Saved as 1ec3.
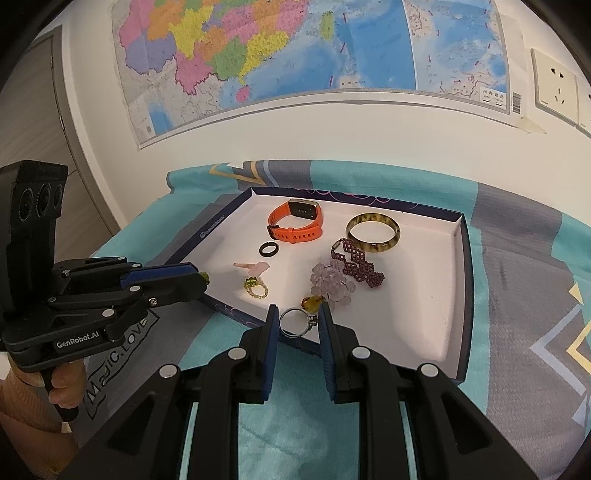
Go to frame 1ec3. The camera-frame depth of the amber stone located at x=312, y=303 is 7.3 inches.
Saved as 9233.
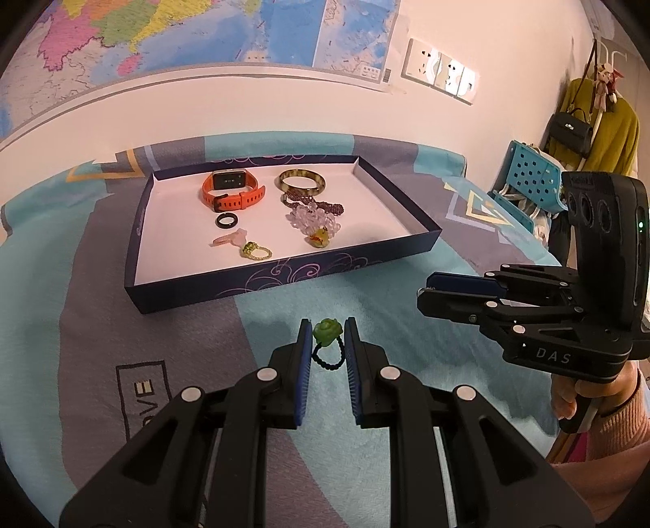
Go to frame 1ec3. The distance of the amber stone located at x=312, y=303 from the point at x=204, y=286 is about 3.5 inches.
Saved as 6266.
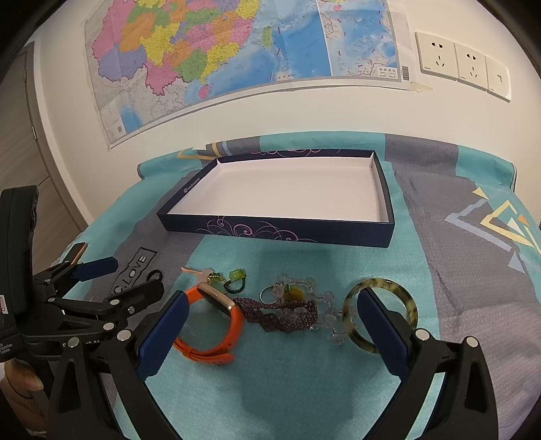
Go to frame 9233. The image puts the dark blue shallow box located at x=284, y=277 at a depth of 7.5 inches.
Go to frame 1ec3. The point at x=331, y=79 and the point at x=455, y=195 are 9.2 inches apart.
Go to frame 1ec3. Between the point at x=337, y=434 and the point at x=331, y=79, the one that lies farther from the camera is the point at x=331, y=79.
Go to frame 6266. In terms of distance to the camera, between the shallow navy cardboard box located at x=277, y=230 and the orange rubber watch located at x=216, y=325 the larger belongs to the shallow navy cardboard box.
